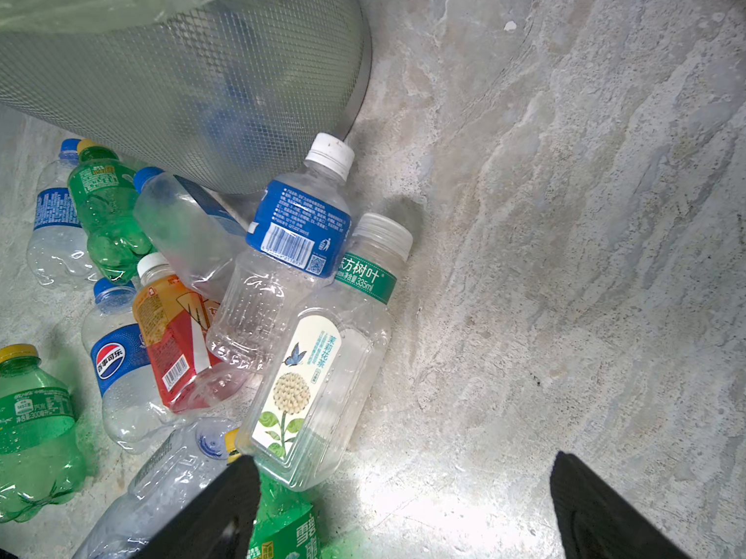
Where would the yellow cap at (12,351) land, top or bottom, once the image is given a quarter-turn counterclockwise? bottom
Which side of the green-labelled bottle at (32,455) do I put my fingers on to slide it farther from the gripper, right or left, in the camera view? right
If the photo were rotated a quarter turn counterclockwise, would the yellow cap at (12,351) end up nearer the top or bottom? bottom
